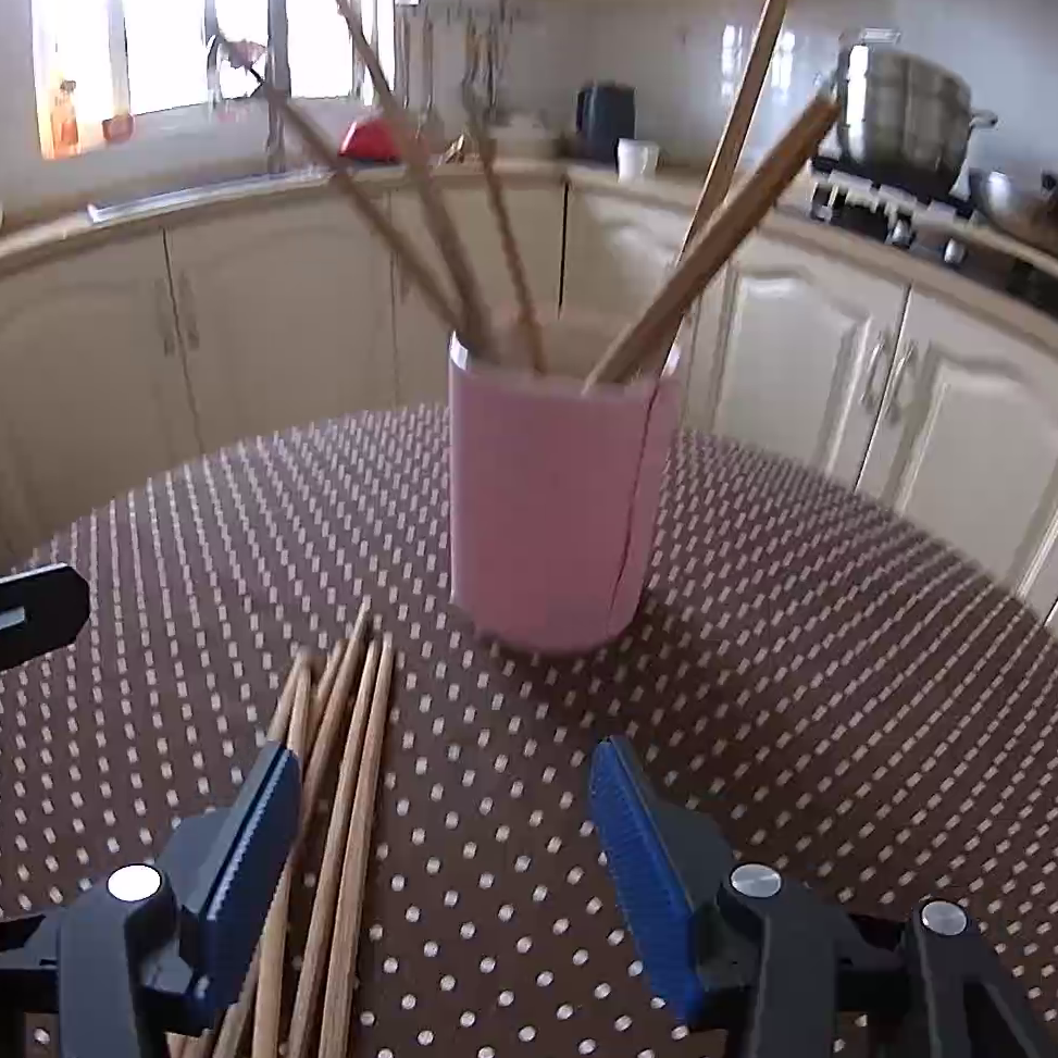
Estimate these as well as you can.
Prompt: Relative position in the image: is the steel pot at pixel (909, 116) right or left of the pink cup?
Response: right

Prompt: The pink cup is fixed. To meet it, should the steel pot at pixel (909, 116) go farther from the camera or closer to the camera? Reply with one of those two words.
Response: closer

Prompt: Hey, can you tell me if the pink cup is narrower than 5 in? Return a boolean.
Response: true

